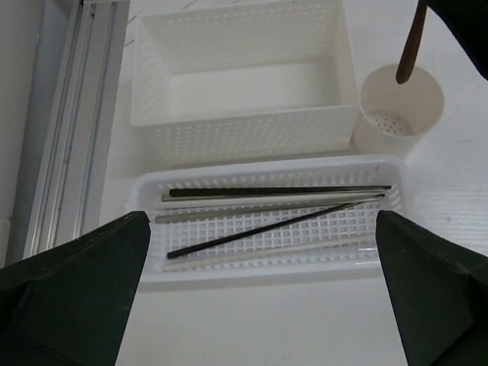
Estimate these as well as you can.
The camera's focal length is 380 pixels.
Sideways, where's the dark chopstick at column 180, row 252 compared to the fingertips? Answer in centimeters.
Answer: 8.7 centimeters to the left
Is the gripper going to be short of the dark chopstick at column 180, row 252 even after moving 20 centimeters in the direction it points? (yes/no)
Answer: no
